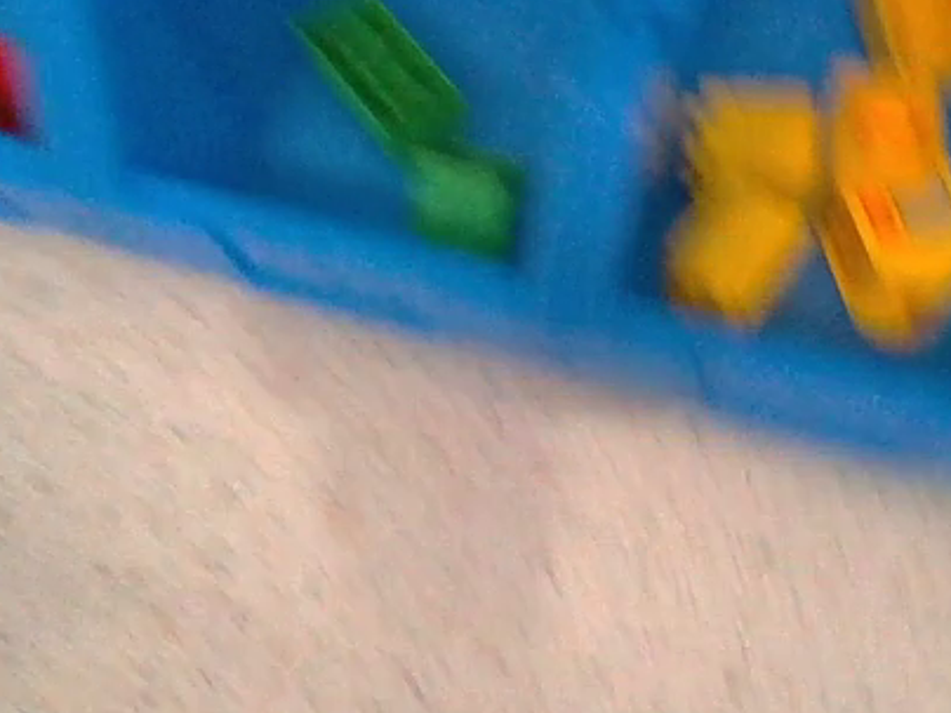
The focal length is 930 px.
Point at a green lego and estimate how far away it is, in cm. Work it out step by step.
Pixel: (394, 85)
Endpoints: (351, 102), (419, 44)
Size in the image = √((419 - 351)² + (102 - 44)²) = 89 px
True size ≈ 3.3 cm
Depth = focal length · true size / size in the image = 930 · 3.3 / 89 = 34.5 cm
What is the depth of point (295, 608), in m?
0.30
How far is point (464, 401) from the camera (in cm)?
32.0
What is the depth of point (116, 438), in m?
0.32
